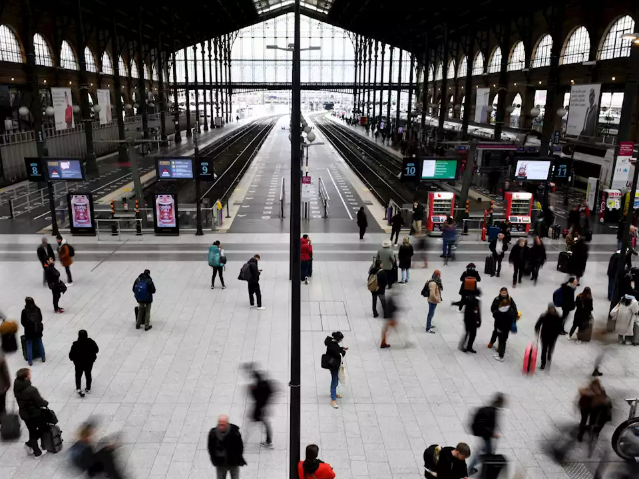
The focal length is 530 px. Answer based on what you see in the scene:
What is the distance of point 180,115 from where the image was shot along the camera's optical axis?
218 feet

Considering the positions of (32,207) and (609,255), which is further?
(32,207)

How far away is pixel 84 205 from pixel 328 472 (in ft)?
54.0

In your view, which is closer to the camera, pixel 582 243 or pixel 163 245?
pixel 582 243

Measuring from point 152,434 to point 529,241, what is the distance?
52.1 ft

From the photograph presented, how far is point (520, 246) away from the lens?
1407cm

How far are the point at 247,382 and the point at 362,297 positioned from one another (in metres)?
5.15

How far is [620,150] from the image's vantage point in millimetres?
18109

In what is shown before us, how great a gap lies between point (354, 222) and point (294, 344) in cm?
1700

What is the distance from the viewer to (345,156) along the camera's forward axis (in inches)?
1890

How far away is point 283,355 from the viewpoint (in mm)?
10252

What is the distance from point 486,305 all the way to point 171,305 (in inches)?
304

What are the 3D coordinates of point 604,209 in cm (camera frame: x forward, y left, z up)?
(2230, -1160, 121)

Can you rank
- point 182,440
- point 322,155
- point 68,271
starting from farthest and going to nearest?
point 322,155, point 68,271, point 182,440

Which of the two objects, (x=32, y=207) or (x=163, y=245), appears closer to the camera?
(x=163, y=245)

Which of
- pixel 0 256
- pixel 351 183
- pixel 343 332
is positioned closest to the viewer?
pixel 343 332

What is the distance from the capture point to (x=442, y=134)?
42.2 meters

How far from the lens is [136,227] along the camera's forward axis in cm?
1988

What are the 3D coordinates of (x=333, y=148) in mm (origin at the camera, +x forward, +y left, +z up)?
(56570, -1411, 9648)

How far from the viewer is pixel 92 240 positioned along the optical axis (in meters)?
18.9

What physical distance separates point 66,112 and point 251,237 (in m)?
16.4

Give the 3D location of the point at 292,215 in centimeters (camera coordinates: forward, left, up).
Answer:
(703, 36, 31)

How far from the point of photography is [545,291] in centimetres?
1425
